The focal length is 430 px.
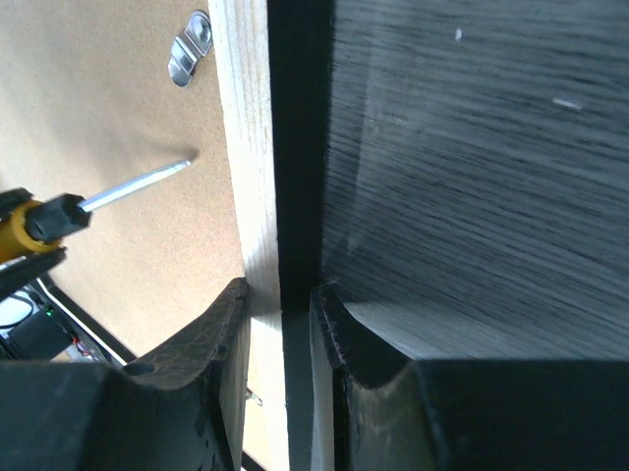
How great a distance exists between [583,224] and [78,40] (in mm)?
147

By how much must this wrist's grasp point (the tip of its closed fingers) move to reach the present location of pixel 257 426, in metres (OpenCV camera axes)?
(-0.022, 0.095, 0.103)

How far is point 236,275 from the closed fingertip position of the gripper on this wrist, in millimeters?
20

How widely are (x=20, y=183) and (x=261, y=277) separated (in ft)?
0.80

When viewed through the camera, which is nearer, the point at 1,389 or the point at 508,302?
the point at 1,389

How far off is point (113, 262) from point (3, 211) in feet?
0.39

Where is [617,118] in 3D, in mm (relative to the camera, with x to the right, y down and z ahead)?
(47, -18, 69)

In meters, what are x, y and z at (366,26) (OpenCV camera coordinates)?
(0.010, -0.041, 0.084)

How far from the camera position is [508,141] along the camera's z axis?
0.08m

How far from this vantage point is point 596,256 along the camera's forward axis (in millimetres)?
83

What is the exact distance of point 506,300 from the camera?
0.334 ft

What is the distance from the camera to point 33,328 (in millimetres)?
511

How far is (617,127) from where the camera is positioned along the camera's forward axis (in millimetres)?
69

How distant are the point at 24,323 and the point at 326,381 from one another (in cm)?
57.3

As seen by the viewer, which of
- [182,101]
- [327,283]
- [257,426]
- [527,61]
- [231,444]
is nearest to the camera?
[527,61]

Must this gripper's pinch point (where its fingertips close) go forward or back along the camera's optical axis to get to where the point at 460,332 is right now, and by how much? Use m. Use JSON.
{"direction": "back", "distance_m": 0.031}

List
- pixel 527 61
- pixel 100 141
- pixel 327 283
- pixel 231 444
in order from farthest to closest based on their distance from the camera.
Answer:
1. pixel 100 141
2. pixel 327 283
3. pixel 231 444
4. pixel 527 61

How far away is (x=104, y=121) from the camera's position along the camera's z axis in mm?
151

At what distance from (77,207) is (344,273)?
3.59 inches

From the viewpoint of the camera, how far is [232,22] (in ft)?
0.27

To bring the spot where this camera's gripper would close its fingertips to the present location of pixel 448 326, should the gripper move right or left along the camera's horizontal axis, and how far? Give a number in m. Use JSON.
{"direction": "right", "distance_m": 0.049}

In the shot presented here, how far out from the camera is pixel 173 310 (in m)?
0.23

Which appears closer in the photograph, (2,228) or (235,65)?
(235,65)

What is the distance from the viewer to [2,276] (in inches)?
5.04

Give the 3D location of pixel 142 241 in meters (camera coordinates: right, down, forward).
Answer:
(-0.082, 0.003, 0.197)

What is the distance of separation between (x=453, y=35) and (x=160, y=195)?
11.8 centimetres
